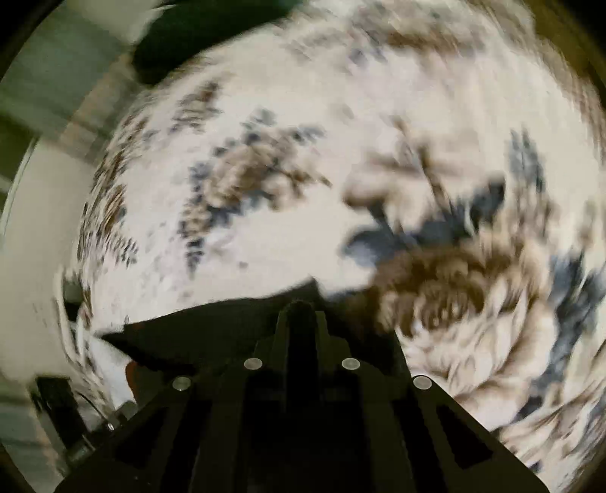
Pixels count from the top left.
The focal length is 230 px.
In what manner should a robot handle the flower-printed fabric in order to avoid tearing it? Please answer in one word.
Gently

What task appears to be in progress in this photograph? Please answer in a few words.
Handling a dark cloth

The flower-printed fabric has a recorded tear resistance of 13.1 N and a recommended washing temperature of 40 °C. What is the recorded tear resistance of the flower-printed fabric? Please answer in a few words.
13.1 N

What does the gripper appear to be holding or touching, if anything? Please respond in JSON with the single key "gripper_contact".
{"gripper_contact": "dark cloth"}

At what distance from the camera does the point at x=131, y=130 appear?
about 65.7 cm

